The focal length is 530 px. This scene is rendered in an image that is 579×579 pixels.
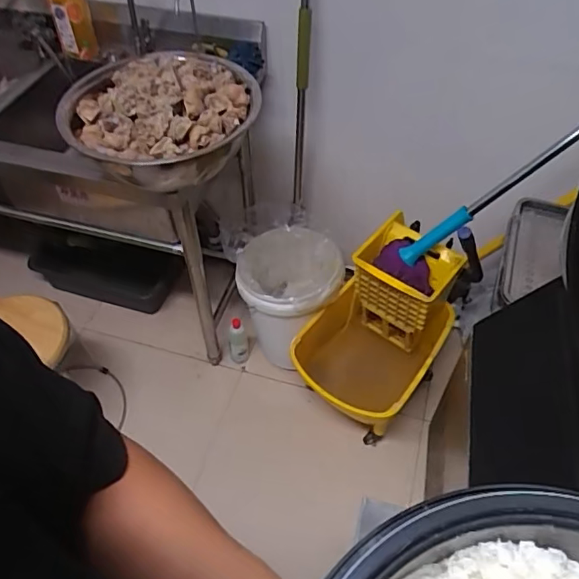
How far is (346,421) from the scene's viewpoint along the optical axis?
1696 millimetres

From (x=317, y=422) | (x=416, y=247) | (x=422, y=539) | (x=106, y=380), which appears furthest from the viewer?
(x=317, y=422)

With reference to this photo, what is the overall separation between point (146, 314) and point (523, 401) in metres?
1.352

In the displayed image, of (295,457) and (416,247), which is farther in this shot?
(295,457)

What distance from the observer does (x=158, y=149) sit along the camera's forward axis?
1001mm

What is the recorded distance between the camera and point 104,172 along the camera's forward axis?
111.7cm

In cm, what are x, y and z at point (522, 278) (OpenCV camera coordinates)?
(61.0, -2.9, 137.6)

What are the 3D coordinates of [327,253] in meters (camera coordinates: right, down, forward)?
(0.123, -0.116, 1.698)

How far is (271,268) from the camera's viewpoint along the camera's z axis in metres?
1.853

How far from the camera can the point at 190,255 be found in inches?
53.34

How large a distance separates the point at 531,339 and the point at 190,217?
0.812 meters

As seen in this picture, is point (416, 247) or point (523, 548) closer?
point (523, 548)

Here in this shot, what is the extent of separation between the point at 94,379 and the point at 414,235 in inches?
39.81

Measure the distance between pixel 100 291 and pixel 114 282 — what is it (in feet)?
0.212

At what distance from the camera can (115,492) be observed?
36.2 centimetres

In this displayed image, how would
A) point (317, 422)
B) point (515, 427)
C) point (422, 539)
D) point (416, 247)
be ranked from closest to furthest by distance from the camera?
1. point (422, 539)
2. point (515, 427)
3. point (416, 247)
4. point (317, 422)

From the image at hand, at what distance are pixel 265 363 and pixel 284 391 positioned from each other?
11.6 cm

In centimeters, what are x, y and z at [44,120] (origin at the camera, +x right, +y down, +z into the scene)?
(-52.6, -36.3, 112.9)

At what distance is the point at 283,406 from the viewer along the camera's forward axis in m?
1.770

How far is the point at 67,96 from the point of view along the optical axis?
1.079 metres

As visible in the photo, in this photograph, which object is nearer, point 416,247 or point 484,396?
point 484,396

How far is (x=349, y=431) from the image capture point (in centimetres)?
167.4

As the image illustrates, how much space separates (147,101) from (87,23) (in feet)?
0.685
